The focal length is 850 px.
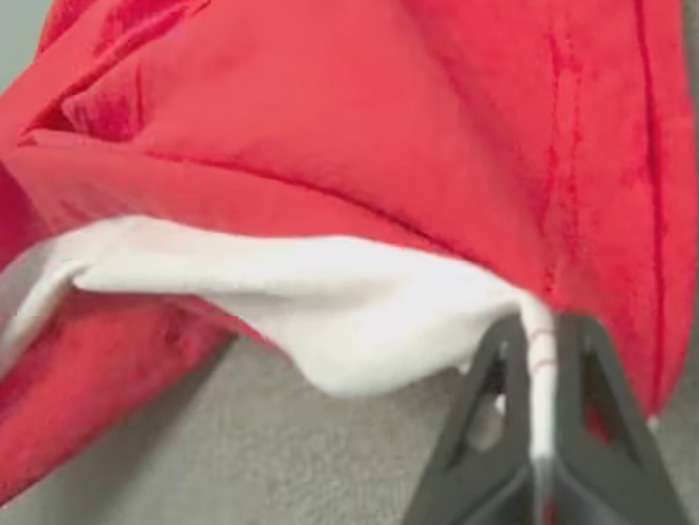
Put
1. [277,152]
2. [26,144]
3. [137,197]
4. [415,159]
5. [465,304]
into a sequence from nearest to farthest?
[465,304] → [415,159] → [277,152] → [137,197] → [26,144]

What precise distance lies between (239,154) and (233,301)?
3.2cm

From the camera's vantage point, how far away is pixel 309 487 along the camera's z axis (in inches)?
7.52

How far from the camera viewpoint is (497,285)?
0.12m

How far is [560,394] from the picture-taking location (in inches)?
3.53

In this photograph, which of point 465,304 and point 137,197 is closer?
point 465,304

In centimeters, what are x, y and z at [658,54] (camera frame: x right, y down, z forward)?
(4.9, -3.3, 12.9)

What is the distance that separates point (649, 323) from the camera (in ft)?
0.39

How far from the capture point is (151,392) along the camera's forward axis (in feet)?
0.79

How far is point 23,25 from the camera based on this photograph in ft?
3.49

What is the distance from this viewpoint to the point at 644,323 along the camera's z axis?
11.9 centimetres

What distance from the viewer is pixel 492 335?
10.5 cm

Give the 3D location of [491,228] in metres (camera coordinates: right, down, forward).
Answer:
(0.023, -0.005, 0.135)

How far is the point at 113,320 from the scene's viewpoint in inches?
9.21

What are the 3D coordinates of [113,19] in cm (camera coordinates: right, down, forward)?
(-6.6, -6.9, 26.0)

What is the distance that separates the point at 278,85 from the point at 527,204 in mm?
73

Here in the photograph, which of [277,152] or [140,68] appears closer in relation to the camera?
[277,152]

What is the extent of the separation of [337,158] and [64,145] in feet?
0.28

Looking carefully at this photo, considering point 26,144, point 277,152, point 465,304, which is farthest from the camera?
point 26,144

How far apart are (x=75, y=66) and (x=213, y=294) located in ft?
0.38

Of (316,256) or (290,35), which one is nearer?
(316,256)

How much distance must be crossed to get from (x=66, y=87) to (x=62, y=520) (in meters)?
0.14
